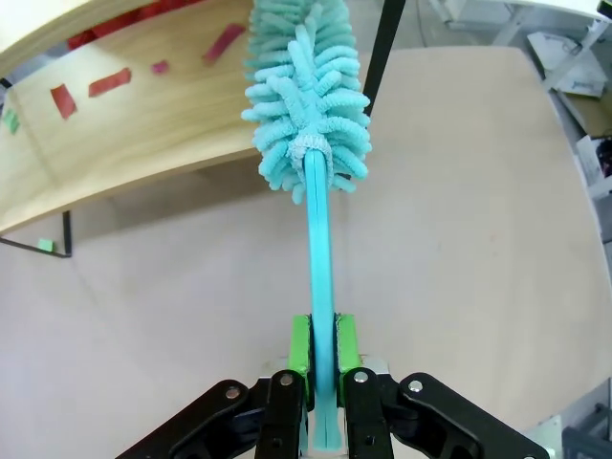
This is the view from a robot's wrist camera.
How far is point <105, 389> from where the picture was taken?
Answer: 15.0 in
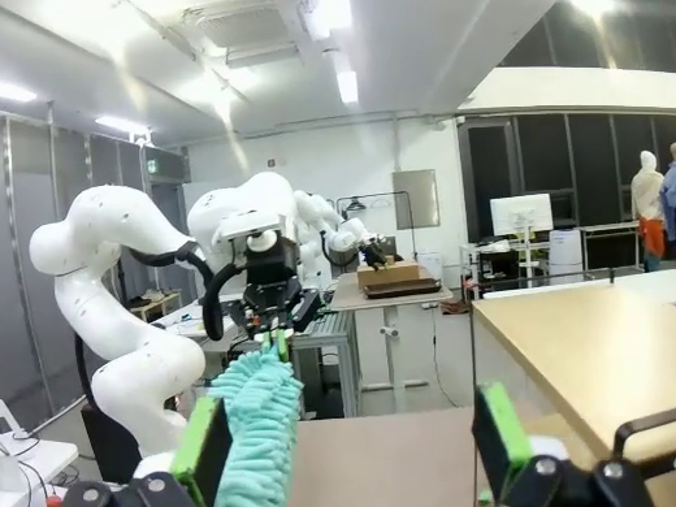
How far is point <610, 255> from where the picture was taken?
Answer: 238.2 in
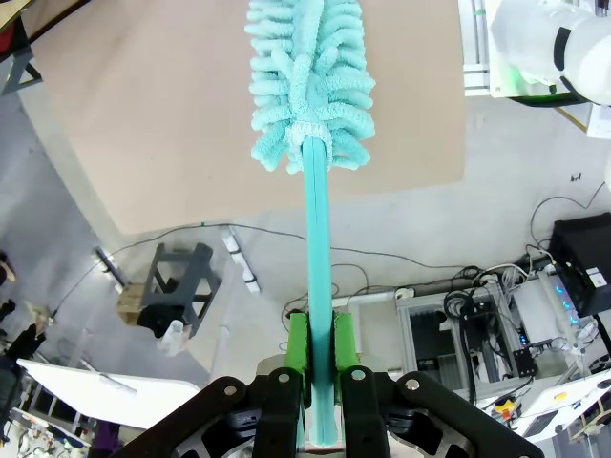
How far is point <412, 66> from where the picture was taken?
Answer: 15.2 in
